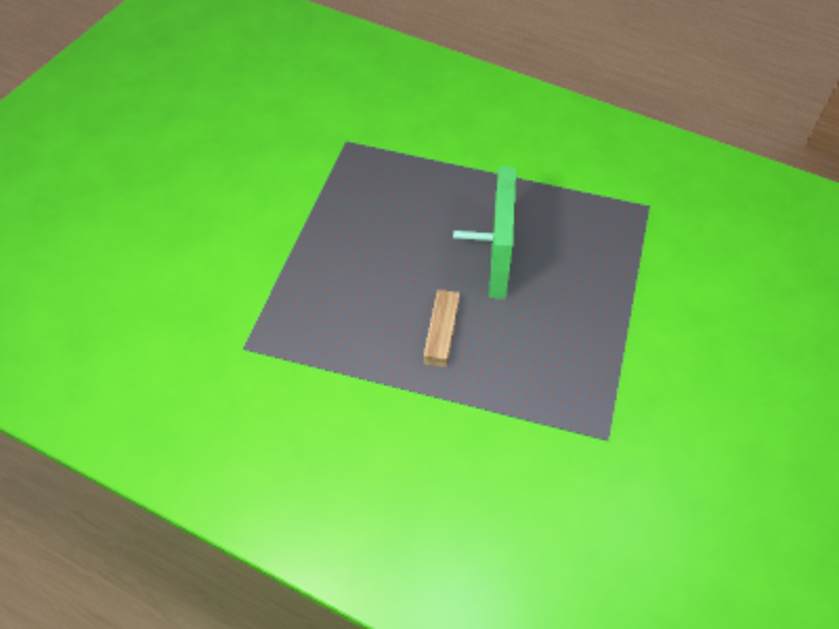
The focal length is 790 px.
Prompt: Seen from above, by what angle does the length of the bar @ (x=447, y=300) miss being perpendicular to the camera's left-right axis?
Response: About 12°

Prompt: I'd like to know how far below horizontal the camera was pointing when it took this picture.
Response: About 56°

